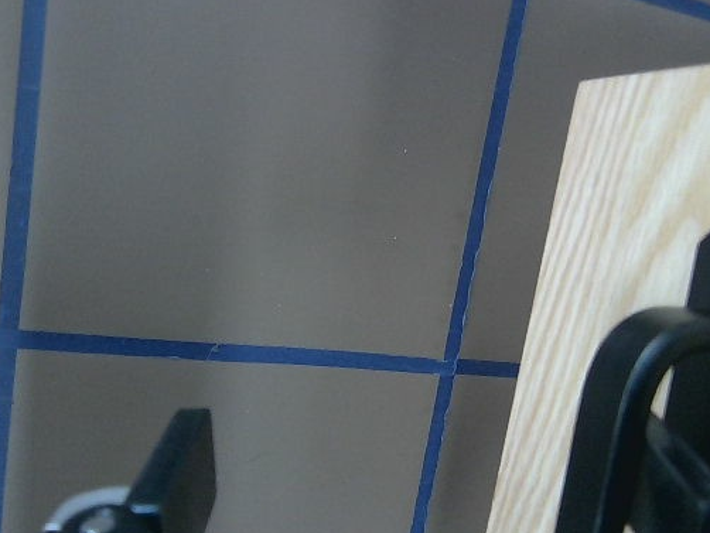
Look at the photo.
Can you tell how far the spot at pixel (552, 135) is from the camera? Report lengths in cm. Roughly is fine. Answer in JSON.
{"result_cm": 38}
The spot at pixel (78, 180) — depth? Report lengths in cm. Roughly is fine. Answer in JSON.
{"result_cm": 32}
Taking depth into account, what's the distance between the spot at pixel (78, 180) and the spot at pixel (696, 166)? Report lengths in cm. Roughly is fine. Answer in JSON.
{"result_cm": 27}
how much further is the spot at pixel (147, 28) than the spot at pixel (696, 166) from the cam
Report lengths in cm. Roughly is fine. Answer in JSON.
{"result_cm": 16}
